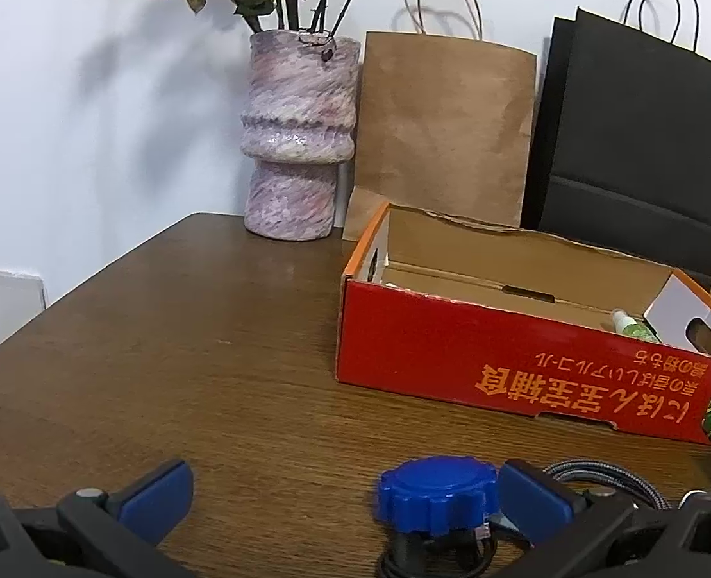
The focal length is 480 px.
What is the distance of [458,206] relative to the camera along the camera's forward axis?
1.801ft

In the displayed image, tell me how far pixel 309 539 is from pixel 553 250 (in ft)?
1.28

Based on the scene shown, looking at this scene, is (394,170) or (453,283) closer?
(453,283)

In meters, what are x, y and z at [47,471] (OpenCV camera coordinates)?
(-0.157, 0.088, 0.193)

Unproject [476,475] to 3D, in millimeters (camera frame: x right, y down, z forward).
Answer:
(52, 78, 187)

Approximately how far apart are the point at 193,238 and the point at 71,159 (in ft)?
1.14

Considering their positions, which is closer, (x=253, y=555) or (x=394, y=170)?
(x=253, y=555)

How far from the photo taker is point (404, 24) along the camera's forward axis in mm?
549

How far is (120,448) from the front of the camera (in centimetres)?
22.0

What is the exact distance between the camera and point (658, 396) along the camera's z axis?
0.861 ft

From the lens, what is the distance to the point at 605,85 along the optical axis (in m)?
0.45

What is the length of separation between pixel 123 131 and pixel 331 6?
0.36 metres

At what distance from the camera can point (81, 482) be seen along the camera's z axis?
0.19 metres

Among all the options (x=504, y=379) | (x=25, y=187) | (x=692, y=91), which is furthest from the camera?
(x=25, y=187)

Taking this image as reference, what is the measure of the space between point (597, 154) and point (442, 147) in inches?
7.10

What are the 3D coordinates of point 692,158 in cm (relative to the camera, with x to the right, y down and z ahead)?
(39.4, -16.7, 44.7)

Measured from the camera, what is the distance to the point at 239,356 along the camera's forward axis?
12.51 inches

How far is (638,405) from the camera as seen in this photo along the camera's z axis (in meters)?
0.27

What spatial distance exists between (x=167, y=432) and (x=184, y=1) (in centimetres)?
60.8

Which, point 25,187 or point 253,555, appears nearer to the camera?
point 253,555

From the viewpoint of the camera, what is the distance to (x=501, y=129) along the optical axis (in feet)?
1.71

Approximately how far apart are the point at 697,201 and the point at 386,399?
464mm

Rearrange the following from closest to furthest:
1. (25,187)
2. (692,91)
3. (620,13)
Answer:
(692,91) → (620,13) → (25,187)
